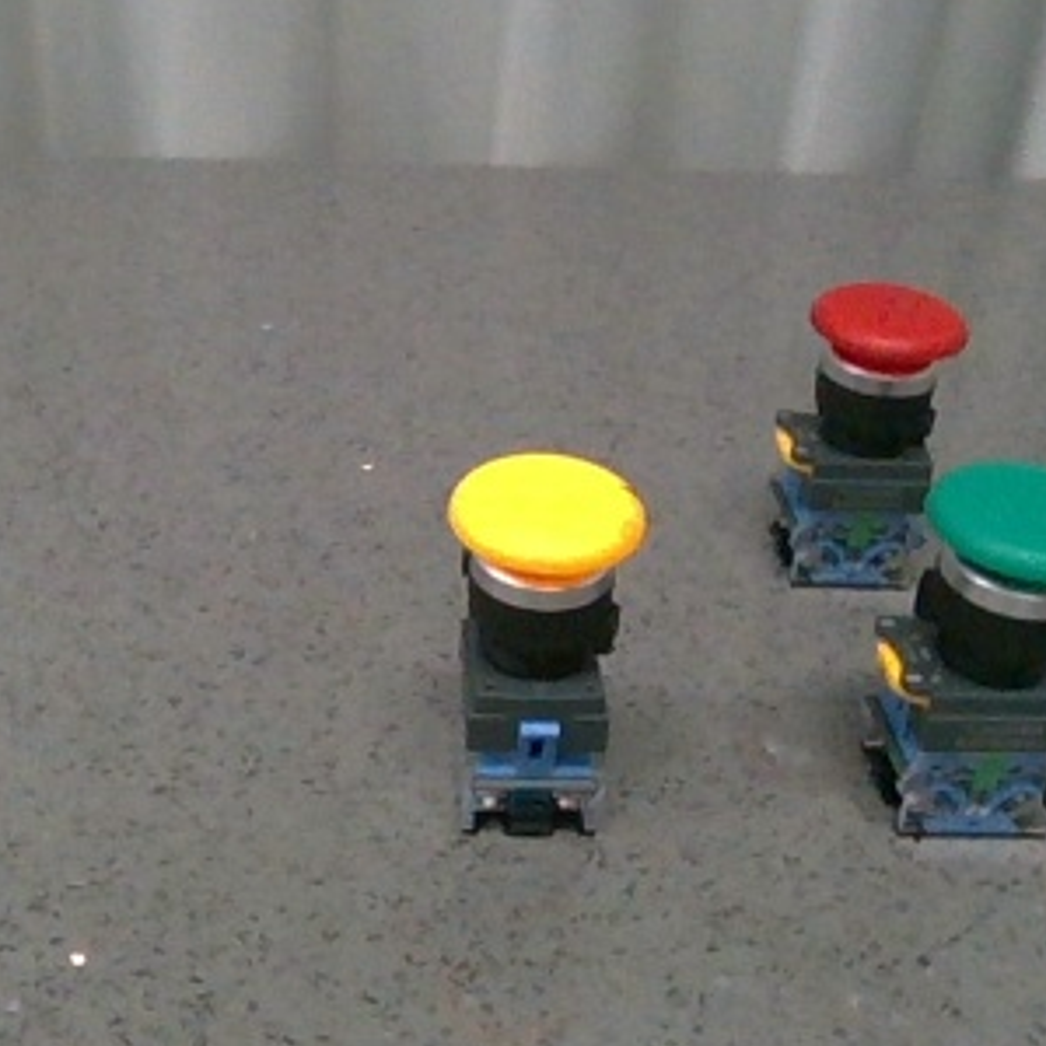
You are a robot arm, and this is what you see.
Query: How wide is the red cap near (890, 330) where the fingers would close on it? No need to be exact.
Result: 36 mm
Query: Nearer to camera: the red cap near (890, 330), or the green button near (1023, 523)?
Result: the green button
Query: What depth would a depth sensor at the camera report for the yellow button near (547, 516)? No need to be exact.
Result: 270 mm
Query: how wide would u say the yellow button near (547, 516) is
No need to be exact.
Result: 38 mm
